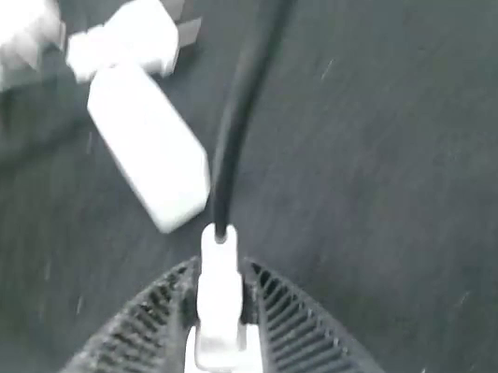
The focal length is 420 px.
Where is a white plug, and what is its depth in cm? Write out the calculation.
Position in the image: (219, 291)
Opposite edges: (219, 243), (219, 372)
Span in the image = 372 - 243 = 129 px
True span ≈ 3.6 cm
Distance from the camera = focal length * true span / span in the image = 420 * 3.6 / 129 = 11.7 cm
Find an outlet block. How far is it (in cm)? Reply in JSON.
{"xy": [148, 161], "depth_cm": 14.2}
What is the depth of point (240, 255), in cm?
16.2
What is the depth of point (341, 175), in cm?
17.6
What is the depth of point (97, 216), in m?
0.160
